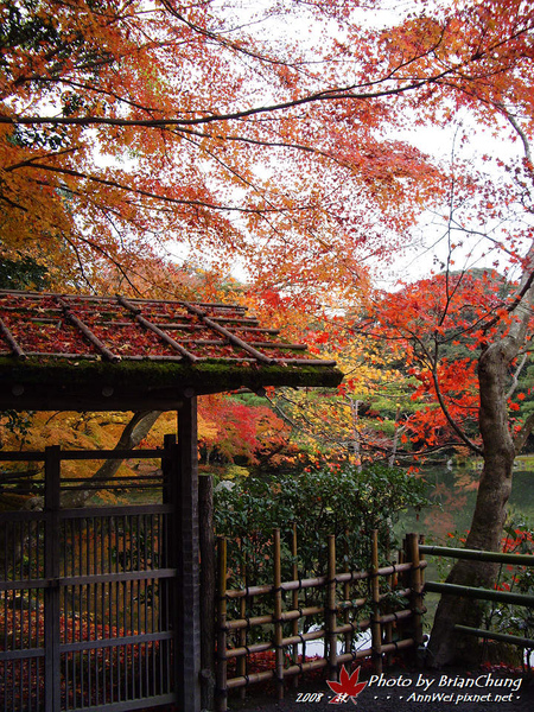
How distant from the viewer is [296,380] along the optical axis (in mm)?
3826

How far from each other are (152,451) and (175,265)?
5.15m

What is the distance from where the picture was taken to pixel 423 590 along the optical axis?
17.1ft

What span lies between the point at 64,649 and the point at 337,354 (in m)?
7.67

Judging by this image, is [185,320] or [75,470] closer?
[185,320]

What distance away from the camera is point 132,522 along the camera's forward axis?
4105 millimetres

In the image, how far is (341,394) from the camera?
1002 cm

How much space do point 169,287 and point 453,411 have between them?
4312mm

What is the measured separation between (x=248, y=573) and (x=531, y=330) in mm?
3880

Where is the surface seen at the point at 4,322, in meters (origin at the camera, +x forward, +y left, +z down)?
(3.73, 1.73, -0.22)

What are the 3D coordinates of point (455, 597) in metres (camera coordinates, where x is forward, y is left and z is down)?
(5.10, -1.69, 2.17)

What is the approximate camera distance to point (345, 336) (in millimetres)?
11078

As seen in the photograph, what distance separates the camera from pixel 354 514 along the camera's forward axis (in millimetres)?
5008

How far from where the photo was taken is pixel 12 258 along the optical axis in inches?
337

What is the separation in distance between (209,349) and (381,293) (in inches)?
187

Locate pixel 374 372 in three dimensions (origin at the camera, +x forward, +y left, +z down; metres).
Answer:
(10.48, -1.99, 0.30)

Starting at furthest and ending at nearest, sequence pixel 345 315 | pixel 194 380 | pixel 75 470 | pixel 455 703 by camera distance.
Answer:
pixel 345 315, pixel 75 470, pixel 455 703, pixel 194 380

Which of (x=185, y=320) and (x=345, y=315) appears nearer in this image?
(x=185, y=320)

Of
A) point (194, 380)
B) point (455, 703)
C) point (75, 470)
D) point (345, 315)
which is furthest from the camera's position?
point (345, 315)

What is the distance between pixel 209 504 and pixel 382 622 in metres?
1.98

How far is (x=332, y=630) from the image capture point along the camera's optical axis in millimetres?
4625

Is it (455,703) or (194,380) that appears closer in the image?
(194,380)

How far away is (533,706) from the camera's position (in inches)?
165
